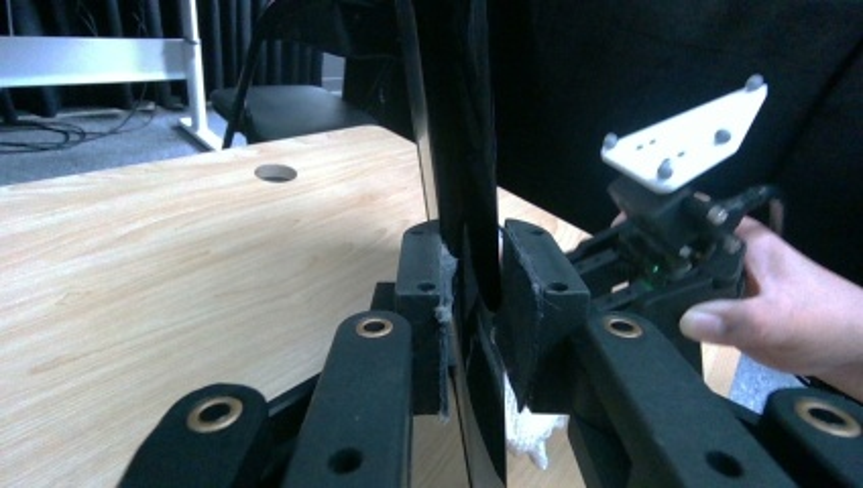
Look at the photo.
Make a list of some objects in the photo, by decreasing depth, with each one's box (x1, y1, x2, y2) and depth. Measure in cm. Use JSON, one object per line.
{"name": "black curtain", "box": [0, 0, 322, 120], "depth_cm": 191.0}
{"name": "black cable", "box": [0, 83, 157, 155], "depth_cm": 167.4}
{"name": "white metal frame", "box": [0, 0, 222, 148], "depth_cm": 139.5}
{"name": "black curtain", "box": [491, 0, 863, 285], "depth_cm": 126.9}
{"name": "black chair", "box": [212, 0, 399, 148], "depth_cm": 100.9}

